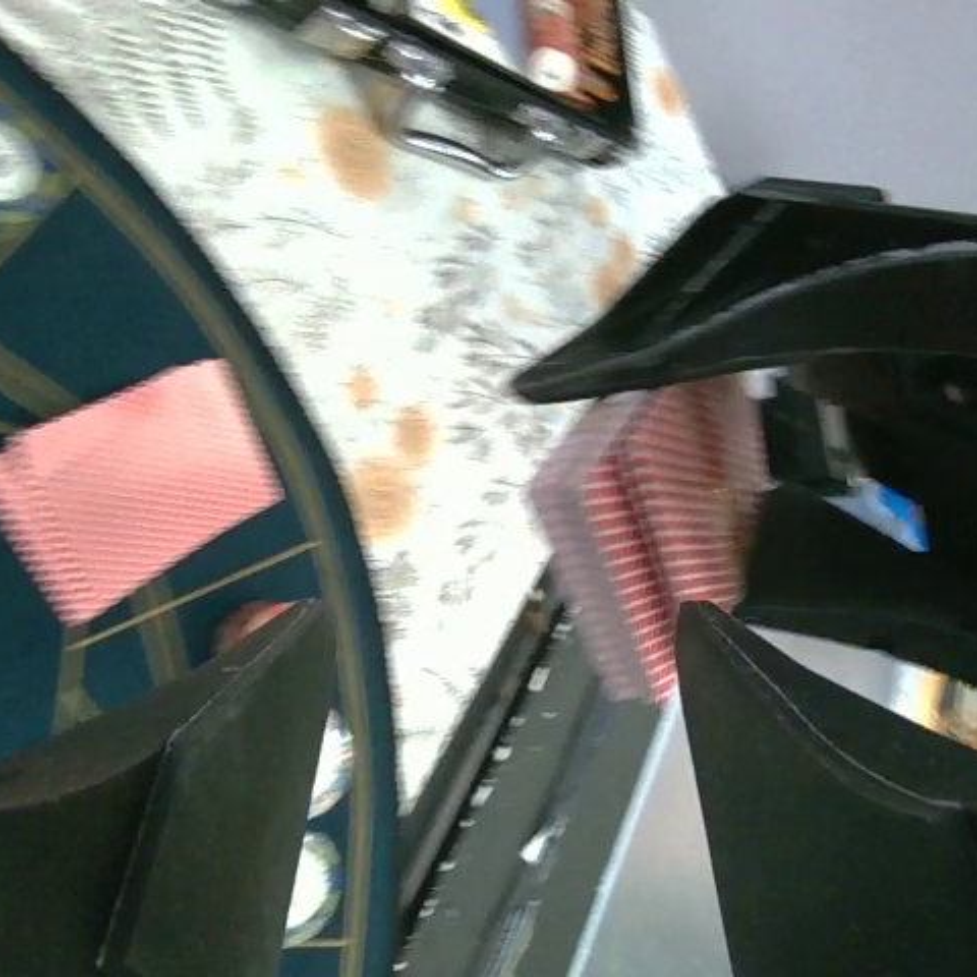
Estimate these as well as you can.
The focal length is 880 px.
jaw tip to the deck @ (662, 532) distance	6.1cm.
